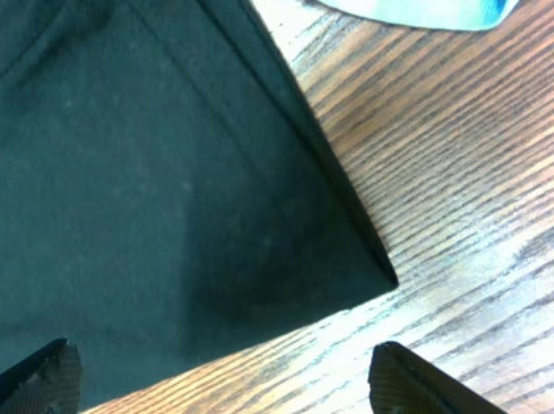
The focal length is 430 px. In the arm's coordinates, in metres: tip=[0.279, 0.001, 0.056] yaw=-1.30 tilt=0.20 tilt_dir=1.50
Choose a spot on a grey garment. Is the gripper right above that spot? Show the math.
Grey garment: pixel (76, 183)
Spot straight below the gripper: (258, 239)
Offset right in the image ≈ -0.070 m
Offset up in the image ≈ 0.016 m
Image right, in the arm's axes = (cos(yaw), sin(yaw)) = (cos(-1.30), sin(-1.30)) = (0.267, -0.964)
Image up, in the arm's axes = (-sin(yaw), cos(yaw)) = (0.964, 0.267)
Move = offset right × image right + offset up × image up = -0.070 × (0.267, -0.964) + 0.016 × (0.964, 0.267) = (-0.003, 0.072) m
Target = tip + move = (0.279, 0.001) + (-0.003, 0.072) = (0.276, 0.073) m
Distance to move = √((-0.003)² + 0.072²) = 0.072 m
Lined up (within 0.02 m)? 0.072 ≥ 0.02, so no
